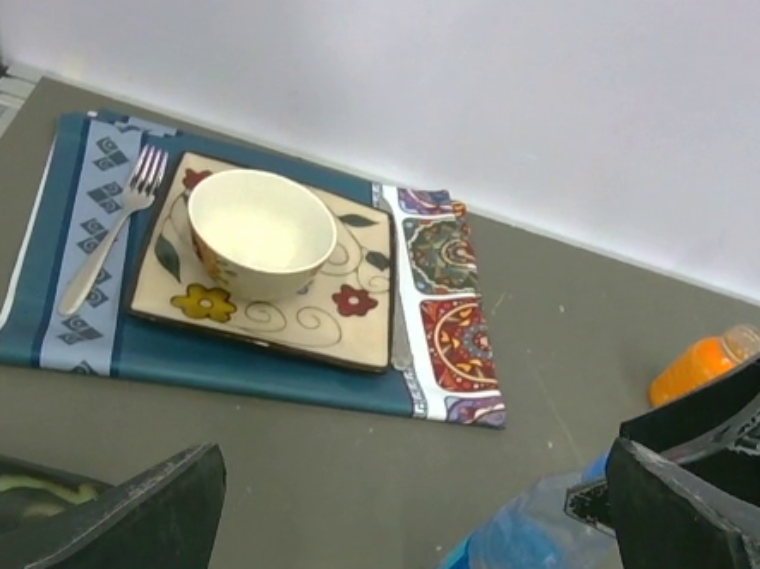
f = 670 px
Question: Distance the end effector must still advance to come level with the large bottle at [520, 564]? Reply in plain English.
Answer: The forward offset of the large bottle at [520, 564] from the gripper's fingertips along the gripper's axis is 0.066m.

